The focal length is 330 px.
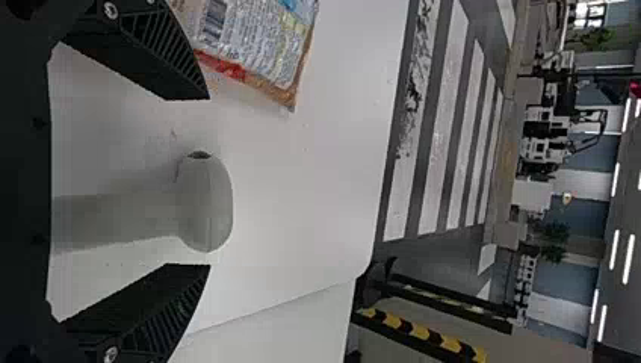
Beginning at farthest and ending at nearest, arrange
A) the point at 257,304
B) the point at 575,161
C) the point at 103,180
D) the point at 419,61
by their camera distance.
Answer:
the point at 575,161 → the point at 419,61 → the point at 257,304 → the point at 103,180

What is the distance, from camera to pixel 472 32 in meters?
3.587

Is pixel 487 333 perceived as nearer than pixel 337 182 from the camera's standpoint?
No

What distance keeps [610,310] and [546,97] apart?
613.8 cm

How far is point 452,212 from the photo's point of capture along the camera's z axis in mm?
3932

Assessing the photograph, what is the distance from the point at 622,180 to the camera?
9951mm

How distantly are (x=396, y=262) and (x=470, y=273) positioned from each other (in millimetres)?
3362

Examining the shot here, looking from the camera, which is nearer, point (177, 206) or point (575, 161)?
point (177, 206)

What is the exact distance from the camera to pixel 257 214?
1.113ft

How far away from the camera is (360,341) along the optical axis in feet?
7.459

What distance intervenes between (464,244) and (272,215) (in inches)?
192.85

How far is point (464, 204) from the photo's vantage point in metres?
4.370

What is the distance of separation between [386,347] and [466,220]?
2.891 metres

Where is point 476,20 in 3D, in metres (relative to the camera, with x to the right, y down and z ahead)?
(1.707, -1.803, 3.677)

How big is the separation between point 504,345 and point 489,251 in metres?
5.028

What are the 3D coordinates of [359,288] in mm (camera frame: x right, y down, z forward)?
(224, 726, 2203)

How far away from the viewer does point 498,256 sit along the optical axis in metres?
8.002

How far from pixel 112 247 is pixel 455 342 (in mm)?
2163

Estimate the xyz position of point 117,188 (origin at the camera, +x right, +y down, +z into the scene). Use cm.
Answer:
(-14.5, 0.6, 22.7)

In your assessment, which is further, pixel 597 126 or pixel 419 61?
pixel 597 126

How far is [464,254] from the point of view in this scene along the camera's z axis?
15.778ft

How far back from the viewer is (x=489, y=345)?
2.099 meters

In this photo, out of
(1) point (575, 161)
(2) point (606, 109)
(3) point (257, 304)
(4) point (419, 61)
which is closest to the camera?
(3) point (257, 304)
